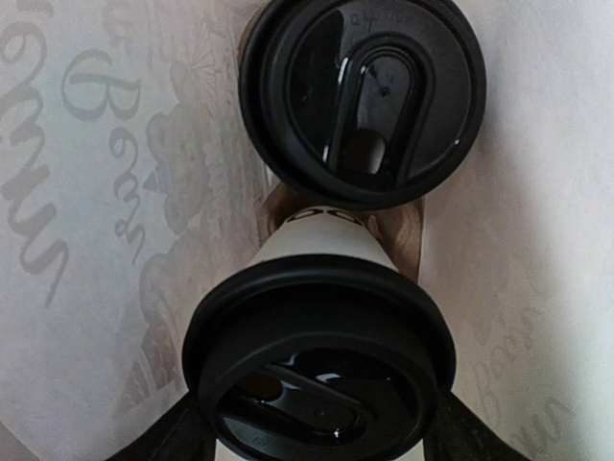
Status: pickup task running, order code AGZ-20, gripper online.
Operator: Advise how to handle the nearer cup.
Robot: Keep it upright and grip it gently so that it doesn't spill or get crushed.
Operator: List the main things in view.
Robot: Two lidded cups, a paper bag, gripper fingers
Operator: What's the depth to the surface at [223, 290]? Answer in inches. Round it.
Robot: It's roughly 3 inches from the lens.
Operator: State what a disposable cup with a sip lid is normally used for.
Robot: It is used for carrying and drinking hot drinks such as coffee on the go.
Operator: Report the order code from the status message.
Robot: AGZ-20
